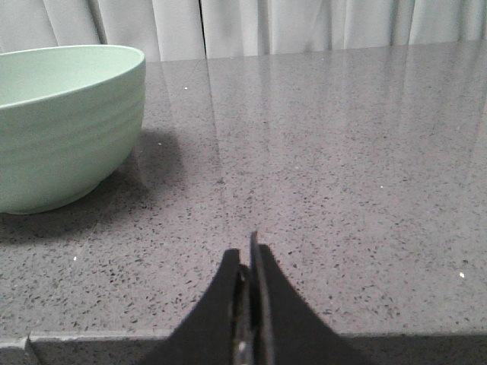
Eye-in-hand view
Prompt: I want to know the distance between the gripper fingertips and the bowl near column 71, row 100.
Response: Around 161 mm to the bowl near column 71, row 100.

